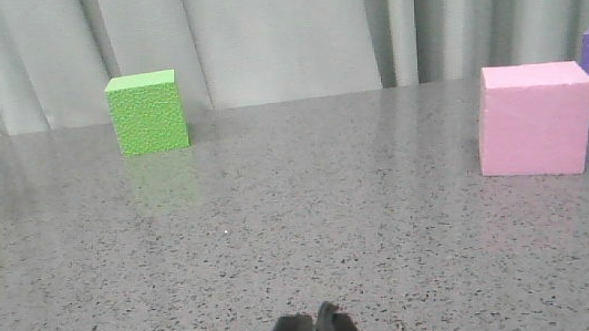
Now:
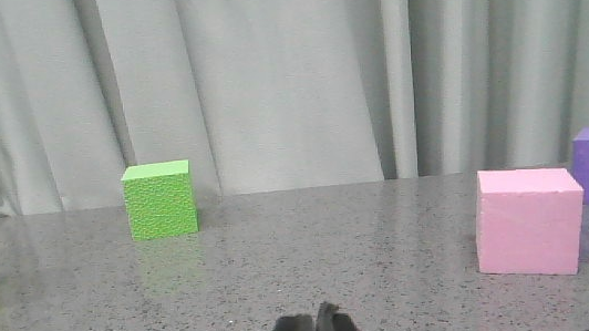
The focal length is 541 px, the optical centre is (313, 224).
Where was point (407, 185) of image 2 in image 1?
[407, 92]
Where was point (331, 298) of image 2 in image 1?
[328, 206]
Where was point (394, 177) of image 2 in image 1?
[394, 85]
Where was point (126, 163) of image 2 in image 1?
[110, 76]
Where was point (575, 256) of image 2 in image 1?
[582, 154]
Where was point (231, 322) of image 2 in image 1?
[227, 232]
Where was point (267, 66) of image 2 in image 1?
out of view
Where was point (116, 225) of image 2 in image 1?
[105, 142]
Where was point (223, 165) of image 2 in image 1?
[212, 77]
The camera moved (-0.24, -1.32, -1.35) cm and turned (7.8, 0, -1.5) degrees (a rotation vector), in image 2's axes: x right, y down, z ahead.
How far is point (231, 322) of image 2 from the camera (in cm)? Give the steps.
In image 1: (227, 232)
Lens distortion: small
With the camera's turn undone = (227, 232) rotated by (-7.8, 0, 1.5) degrees = (225, 304)
Parallax in y = 304 - 322 = -18 px
Pixels from centre = 304 - 224 = 80 px
Depth = (focal length * move down - pixels from centre * move ahead) / parallax = (541 * (-1.32) - 80 * (-1.35)) / (-18) = (-714.12 - (-108)) / (-18) = -606.12 / (-18) = 33.7 cm
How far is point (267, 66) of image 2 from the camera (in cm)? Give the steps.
In image 1: out of view, so can't triangulate
Depth: about 60.7 cm
